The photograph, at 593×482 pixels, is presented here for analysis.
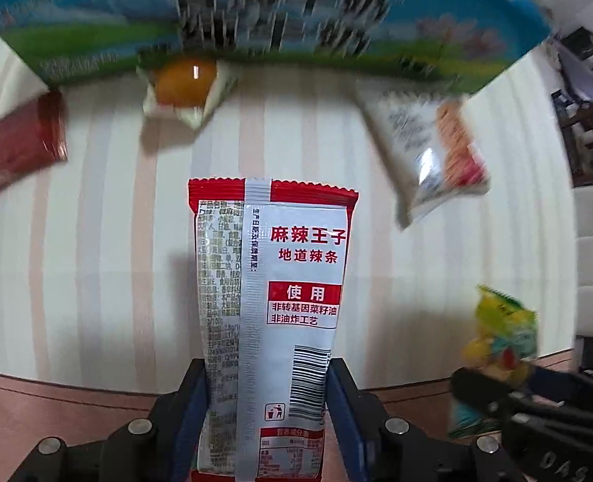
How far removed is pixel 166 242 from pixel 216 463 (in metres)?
0.125

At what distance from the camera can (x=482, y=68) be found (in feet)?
0.562

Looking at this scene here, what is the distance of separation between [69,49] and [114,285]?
154 mm

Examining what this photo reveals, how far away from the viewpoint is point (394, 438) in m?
0.067

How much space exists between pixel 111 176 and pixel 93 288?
0.072 meters

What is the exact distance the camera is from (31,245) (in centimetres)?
15.7

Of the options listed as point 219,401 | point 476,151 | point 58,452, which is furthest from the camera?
point 476,151

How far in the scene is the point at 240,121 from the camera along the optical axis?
191 millimetres

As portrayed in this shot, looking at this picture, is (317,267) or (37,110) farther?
(37,110)

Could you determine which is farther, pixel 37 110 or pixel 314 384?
pixel 37 110

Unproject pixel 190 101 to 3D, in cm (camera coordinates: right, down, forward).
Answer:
(-5.9, -8.3, 16.4)

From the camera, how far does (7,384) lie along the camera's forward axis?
0.458ft

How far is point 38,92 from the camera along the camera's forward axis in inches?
6.56

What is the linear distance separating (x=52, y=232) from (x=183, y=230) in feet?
0.306

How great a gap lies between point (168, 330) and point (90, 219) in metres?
0.087

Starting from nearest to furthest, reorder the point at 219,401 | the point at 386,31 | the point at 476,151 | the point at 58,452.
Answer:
the point at 58,452 < the point at 219,401 < the point at 386,31 < the point at 476,151

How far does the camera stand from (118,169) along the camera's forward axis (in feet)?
0.571

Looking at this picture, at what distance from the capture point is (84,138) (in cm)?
17.2

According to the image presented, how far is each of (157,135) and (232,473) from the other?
197 mm

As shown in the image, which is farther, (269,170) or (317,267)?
(269,170)

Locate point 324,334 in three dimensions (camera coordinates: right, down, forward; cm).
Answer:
(1.1, 3.6, 11.8)

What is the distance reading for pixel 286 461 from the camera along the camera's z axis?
116 mm

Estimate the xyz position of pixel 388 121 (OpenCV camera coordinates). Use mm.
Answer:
(63, -81, 197)
